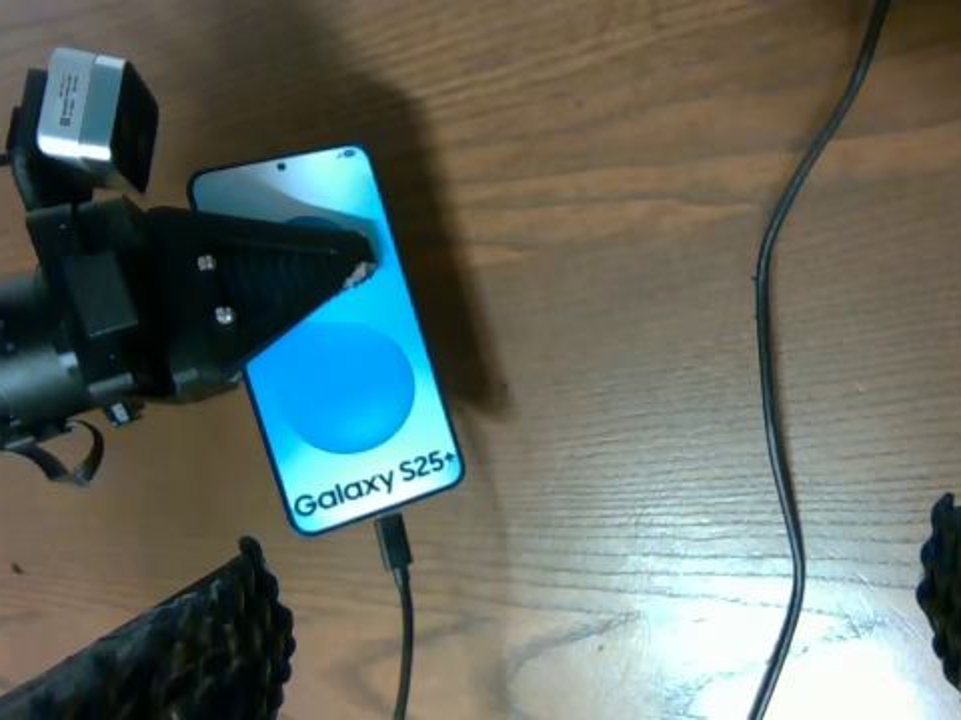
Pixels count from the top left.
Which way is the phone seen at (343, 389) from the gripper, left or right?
Left.
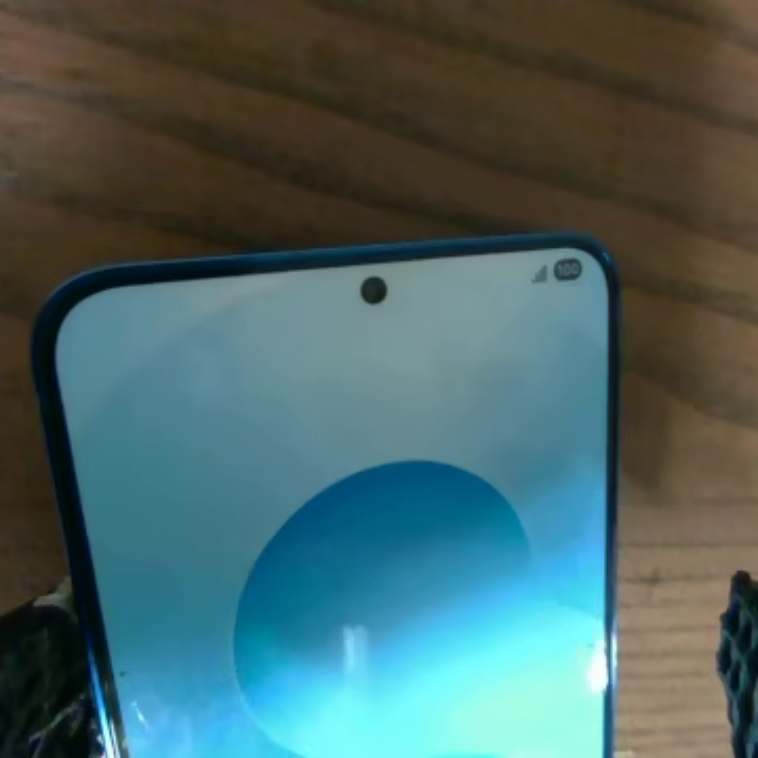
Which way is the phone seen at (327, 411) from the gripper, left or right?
Left.
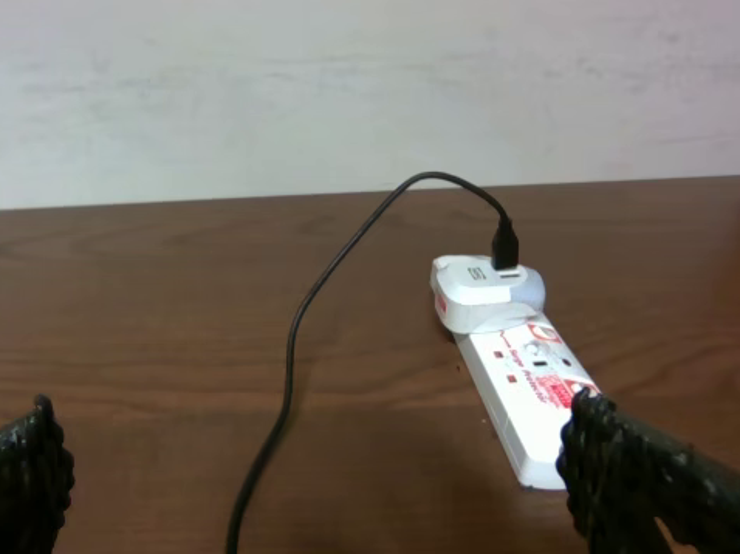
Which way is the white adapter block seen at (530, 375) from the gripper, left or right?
Right.
